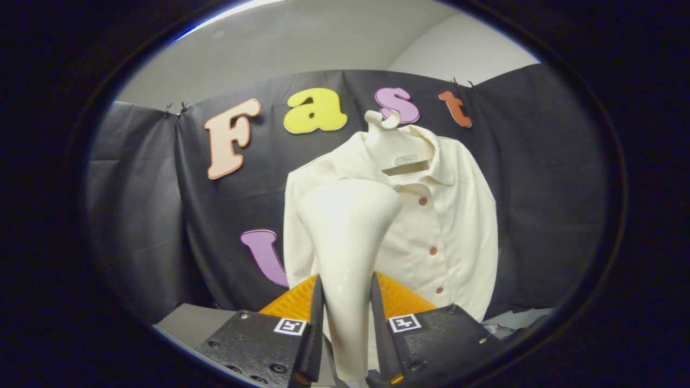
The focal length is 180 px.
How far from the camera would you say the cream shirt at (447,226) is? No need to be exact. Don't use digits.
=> twenty-six centimetres
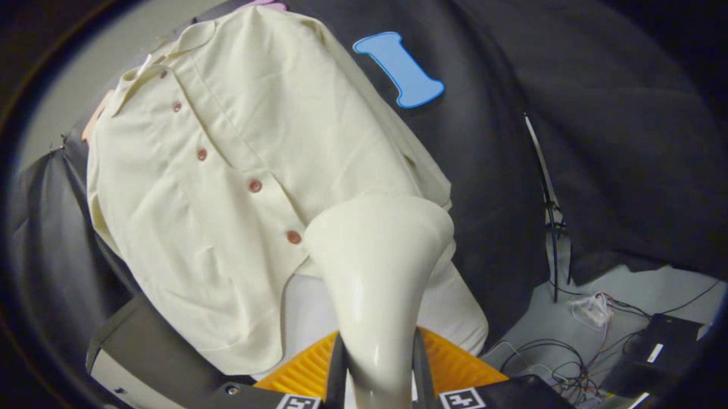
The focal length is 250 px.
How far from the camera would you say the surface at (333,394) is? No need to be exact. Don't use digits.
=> seven centimetres
